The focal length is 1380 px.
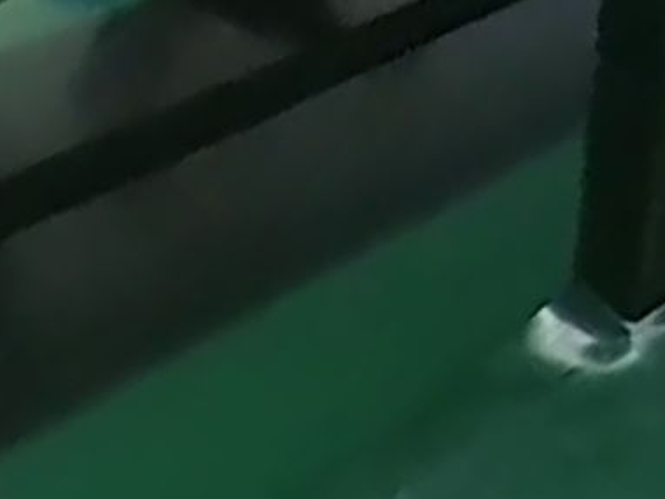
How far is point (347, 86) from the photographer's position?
1207 mm

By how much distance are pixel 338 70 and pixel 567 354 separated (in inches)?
21.29

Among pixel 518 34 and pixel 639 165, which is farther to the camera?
pixel 518 34

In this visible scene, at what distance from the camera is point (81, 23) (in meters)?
1.76

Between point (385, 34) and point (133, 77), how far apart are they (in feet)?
2.33

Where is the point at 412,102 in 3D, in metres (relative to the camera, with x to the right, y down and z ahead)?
(0.066, -0.123, 1.178)

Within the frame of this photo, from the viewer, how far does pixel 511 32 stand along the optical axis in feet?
3.47

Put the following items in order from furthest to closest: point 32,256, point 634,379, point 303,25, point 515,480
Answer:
point 32,256 > point 303,25 > point 634,379 > point 515,480

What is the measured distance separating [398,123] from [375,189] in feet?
0.28

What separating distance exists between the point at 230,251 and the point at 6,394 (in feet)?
0.88

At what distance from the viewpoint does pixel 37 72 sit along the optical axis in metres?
1.89

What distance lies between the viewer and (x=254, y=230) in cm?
134.2

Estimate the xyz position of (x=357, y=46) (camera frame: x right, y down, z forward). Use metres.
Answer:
(0.020, -0.170, 1.170)

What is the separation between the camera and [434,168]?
4.003 ft

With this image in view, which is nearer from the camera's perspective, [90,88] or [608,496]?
[608,496]

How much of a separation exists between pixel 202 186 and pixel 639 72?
69.5cm

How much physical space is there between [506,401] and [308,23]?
1.853ft

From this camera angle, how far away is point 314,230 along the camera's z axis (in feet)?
4.33

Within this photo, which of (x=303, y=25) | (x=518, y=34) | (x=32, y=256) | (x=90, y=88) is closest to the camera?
(x=518, y=34)

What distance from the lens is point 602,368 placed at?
713mm

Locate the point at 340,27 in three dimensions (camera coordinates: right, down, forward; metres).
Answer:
(0.006, -0.186, 1.167)

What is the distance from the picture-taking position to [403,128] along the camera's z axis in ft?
3.95
